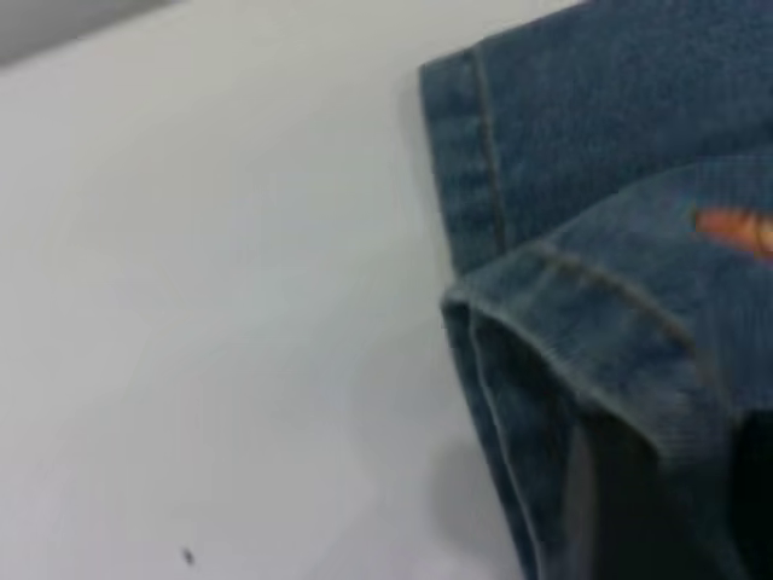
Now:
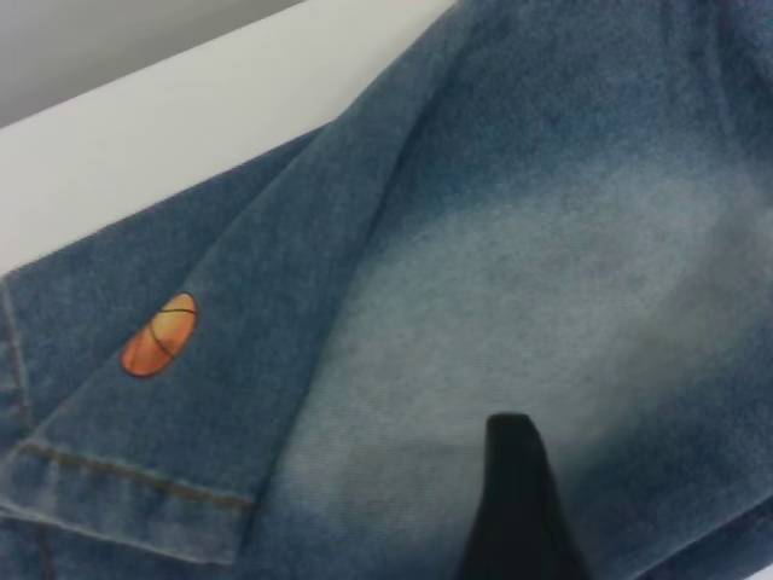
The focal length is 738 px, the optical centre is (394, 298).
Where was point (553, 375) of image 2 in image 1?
out of view
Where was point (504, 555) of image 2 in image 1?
on the gripper
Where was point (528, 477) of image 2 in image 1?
on the gripper
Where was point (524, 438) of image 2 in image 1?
on the gripper
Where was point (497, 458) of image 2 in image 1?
on the gripper
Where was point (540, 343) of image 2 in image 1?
out of view
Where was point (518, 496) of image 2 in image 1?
on the gripper
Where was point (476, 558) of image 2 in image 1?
on the gripper
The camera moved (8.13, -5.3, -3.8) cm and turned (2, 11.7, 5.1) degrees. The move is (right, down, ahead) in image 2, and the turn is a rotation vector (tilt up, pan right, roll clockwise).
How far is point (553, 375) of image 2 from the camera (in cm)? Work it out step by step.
Match in image 1: out of view, so can't triangulate
Estimated depth ≈ 19.0 cm
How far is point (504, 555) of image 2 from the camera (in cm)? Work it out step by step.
Match in image 1: it moves with the camera, so can't triangulate
Estimated depth ≈ 8.6 cm
